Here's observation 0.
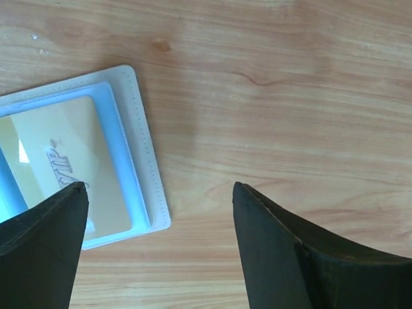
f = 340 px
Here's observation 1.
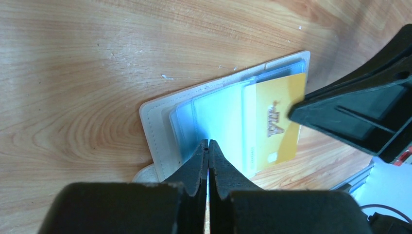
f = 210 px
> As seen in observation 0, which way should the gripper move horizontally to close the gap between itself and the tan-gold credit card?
Left.
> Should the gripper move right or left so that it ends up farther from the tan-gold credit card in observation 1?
Left.
